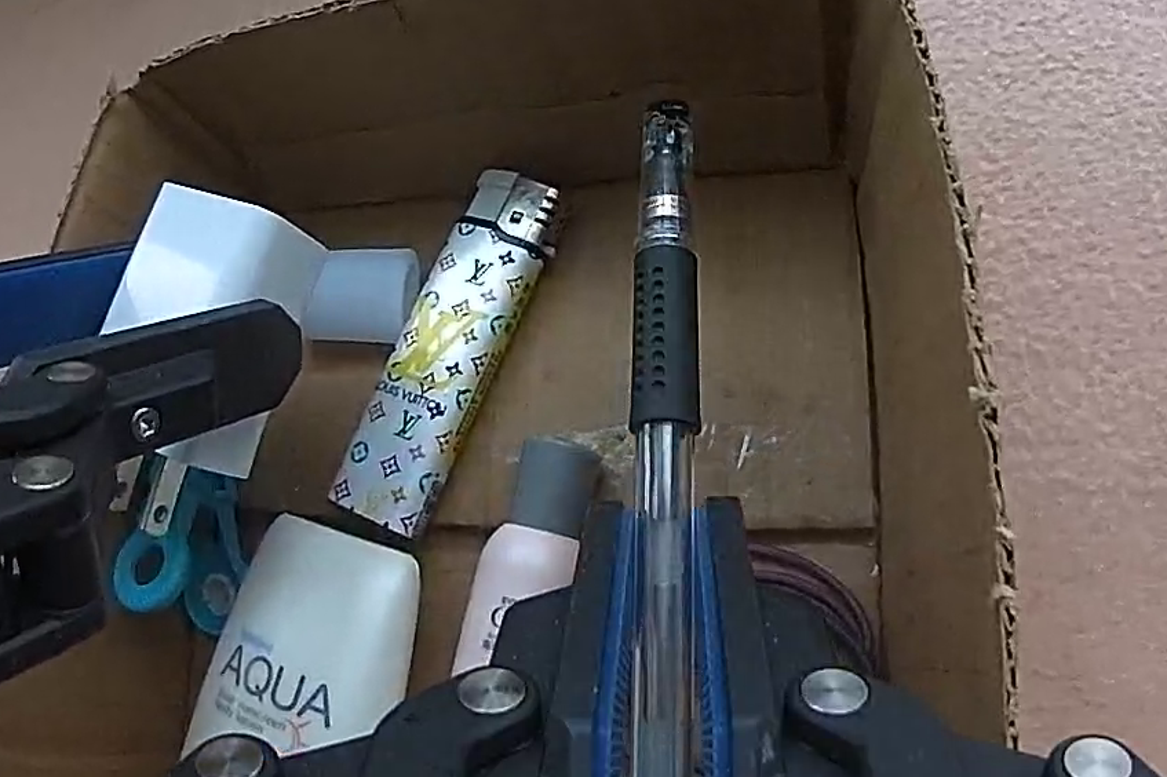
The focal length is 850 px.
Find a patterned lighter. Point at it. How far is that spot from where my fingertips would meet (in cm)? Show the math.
Where the fingertips would meet: at (662, 530), depth: about 12.9 cm
Patterned lighter: at (452, 371), depth: about 16.6 cm
Ahead = object depth - fingertip depth = 16.6 - 12.9 = 3.7 cm
Right of the fingertips: about -4.1 cm
Down from the fingertips: about -2.2 cm
Distance = sqrt(ahead^2 + right^2 + down^2) = sqrt(3.7^2 + (-4.1)^2 + (-2.2)^2) = 5.9 cm
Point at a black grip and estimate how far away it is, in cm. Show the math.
Location: (666, 343)
Opposite edges: (664, 245), (664, 422)
Size in the image = 422 - 245 = 177 px
Actual size: about 2.7 cm
Distance from the camera = focal length * actual size / size in the image = 850 * 2.7 / 177 = 13.0 cm
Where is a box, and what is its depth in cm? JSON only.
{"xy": [934, 233], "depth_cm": 12.0}
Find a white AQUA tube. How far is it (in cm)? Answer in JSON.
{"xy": [307, 660], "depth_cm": 13.6}
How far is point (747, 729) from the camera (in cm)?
7.3
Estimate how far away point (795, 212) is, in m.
0.181
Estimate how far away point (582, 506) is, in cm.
15.4
